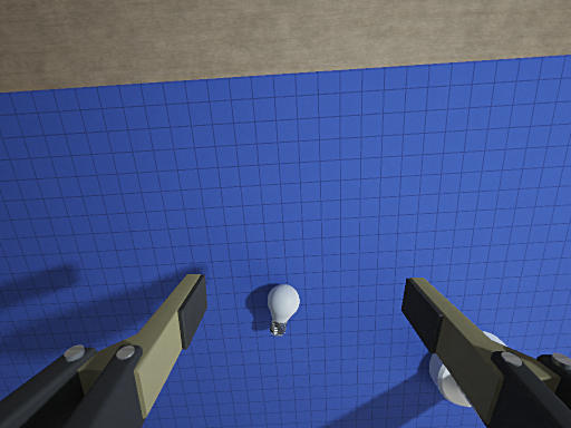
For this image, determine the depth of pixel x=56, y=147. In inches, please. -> 9.1 inches
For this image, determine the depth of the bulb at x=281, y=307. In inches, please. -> 9.4 inches
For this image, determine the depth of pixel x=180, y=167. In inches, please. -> 9.3 inches
